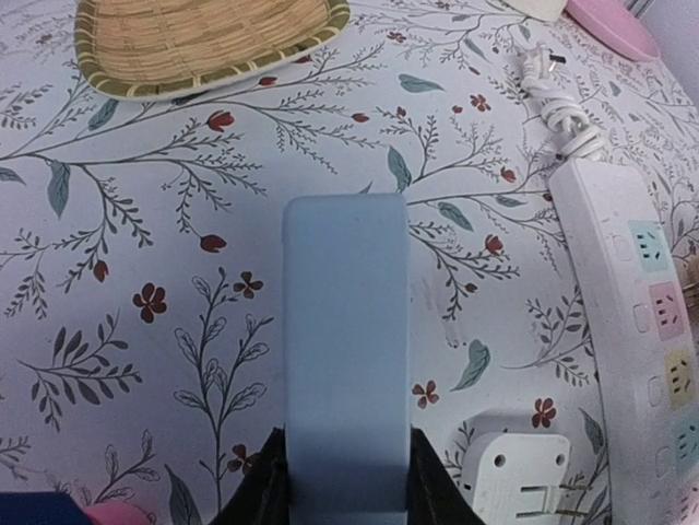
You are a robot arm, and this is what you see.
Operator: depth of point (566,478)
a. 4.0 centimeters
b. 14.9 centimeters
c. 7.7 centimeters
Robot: b
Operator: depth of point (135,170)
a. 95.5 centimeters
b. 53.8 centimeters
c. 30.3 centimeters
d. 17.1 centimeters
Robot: d
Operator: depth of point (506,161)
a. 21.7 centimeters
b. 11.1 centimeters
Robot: a
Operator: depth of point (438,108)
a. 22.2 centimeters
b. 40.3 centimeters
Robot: a
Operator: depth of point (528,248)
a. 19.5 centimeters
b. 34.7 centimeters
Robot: a
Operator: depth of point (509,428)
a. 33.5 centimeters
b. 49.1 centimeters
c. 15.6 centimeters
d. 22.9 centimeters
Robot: c
